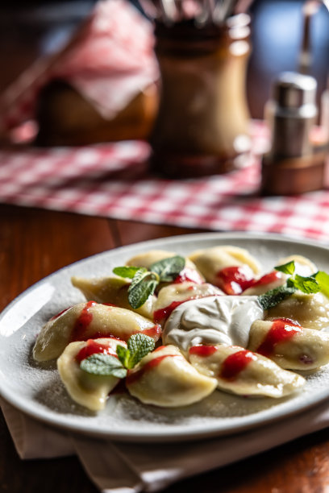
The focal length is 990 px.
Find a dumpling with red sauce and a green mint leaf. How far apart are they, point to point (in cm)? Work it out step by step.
Dumpling with red sauce: at (89, 327), depth ≈ 61.4 cm
Green mint leaf: at (103, 366), depth ≈ 56.6 cm
Gap across the image ≈ 2.1 cm
Depth gap = 61.4 - 56.6 = 4.8 cm
Total distance = sqrt(gap across the image^2 + depth gap^2) = sqrt(2.1^2 + 4.8^2) = 5.2 cm
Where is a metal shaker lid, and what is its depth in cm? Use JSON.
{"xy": [294, 89], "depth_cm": 93.8}
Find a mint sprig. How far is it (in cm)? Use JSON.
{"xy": [122, 358], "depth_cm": 57.2}
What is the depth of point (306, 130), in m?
0.952
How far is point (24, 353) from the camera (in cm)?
61.3
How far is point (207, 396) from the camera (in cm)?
55.8
